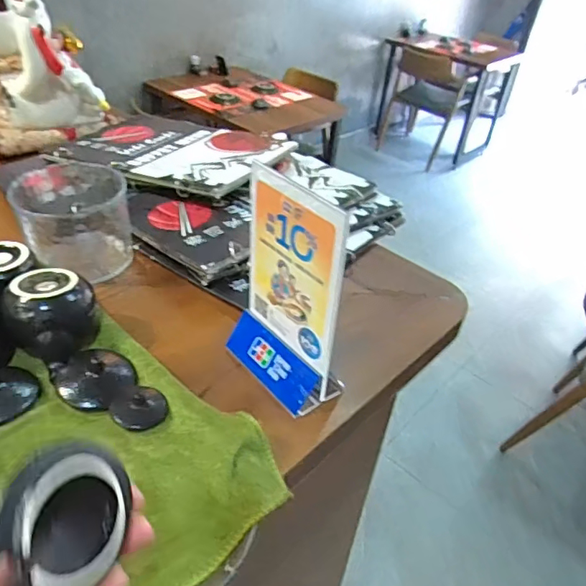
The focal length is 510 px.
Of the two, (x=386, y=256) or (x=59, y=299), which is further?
(x=386, y=256)

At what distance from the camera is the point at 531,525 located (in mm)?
1661

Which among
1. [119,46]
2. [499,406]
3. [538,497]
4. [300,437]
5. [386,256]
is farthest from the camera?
[119,46]

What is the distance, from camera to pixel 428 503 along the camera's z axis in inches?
64.95

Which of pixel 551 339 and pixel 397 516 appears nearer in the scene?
pixel 397 516

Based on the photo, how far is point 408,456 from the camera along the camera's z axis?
1.759 m

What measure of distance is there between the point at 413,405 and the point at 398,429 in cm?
13.7

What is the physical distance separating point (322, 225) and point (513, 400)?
197.5cm

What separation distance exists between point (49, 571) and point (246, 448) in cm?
19.5

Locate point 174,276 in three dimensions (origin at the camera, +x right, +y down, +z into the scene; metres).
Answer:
(-0.133, -0.018, 0.575)

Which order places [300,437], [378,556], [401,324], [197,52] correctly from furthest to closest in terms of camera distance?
[197,52] → [378,556] → [401,324] → [300,437]

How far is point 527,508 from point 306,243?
5.634 ft

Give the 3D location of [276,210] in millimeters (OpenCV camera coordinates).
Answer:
(-12, -63, 394)

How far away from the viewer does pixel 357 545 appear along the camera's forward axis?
1.498 m

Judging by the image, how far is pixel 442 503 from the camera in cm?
166.5

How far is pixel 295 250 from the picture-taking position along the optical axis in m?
0.391

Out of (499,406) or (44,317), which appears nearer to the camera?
(44,317)

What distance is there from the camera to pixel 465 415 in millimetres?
1980

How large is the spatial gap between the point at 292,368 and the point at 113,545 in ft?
0.798

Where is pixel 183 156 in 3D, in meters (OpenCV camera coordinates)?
(-0.144, -0.179, 0.678)

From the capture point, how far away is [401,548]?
5.035 feet

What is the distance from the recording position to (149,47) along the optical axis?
232.2cm

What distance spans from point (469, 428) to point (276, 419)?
169.6 centimetres
